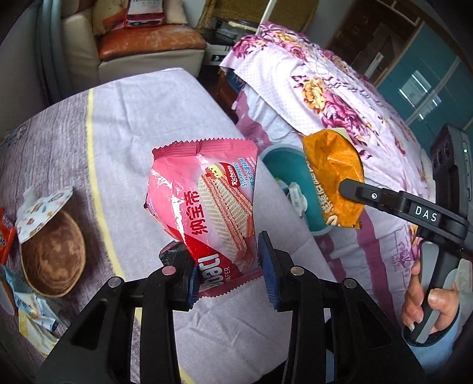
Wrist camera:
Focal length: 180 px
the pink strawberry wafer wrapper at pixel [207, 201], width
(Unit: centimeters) 5.4
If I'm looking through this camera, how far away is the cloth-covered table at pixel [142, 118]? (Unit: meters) 0.270
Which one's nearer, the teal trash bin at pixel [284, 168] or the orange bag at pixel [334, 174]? orange bag
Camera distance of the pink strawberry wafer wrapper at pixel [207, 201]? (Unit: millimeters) 88
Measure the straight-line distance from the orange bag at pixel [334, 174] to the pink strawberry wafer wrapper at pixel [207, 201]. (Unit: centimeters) 12.8
